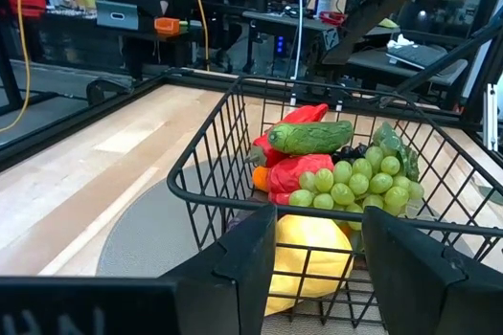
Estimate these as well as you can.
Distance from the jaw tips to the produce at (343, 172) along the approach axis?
about 18.1 cm
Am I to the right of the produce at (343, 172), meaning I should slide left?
no
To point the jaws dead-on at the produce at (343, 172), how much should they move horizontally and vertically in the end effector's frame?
right 3.7 cm / down 5.2 cm
